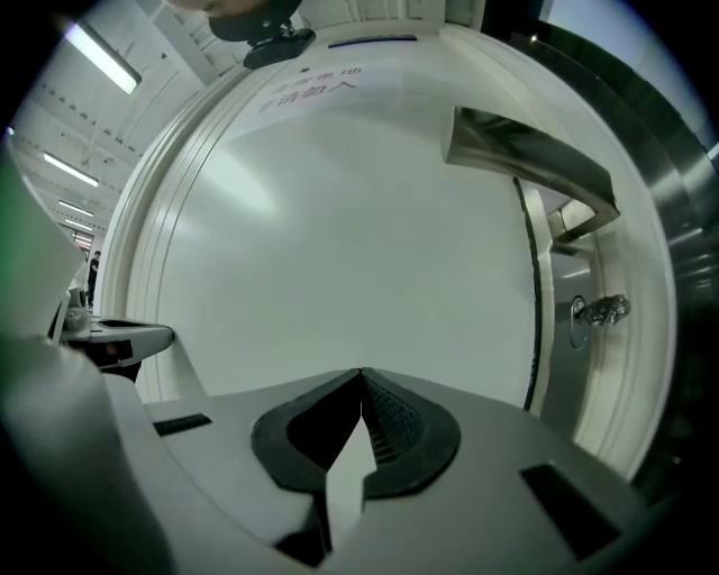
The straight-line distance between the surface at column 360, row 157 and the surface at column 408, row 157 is 0.043 metres.
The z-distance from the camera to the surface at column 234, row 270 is 0.134 metres.
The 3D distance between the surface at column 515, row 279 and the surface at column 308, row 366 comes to 0.159 metres.
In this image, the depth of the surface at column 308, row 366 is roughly 0.110 metres.
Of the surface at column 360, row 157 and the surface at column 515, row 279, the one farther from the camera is the surface at column 360, row 157.
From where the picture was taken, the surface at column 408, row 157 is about 0.123 metres away.
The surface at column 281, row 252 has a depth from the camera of 0.128 metres.
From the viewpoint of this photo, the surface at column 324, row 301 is 0.116 metres away.
